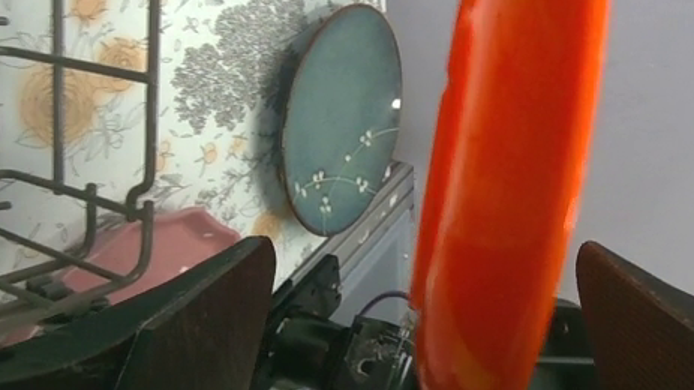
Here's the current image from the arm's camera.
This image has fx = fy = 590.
If the image were rotated by two quarter turns, would the orange plate @ <513, 135> sit on the right or left?
left
Would rotating the camera to the right push the orange plate @ <513, 135> further from the centre of view?
no
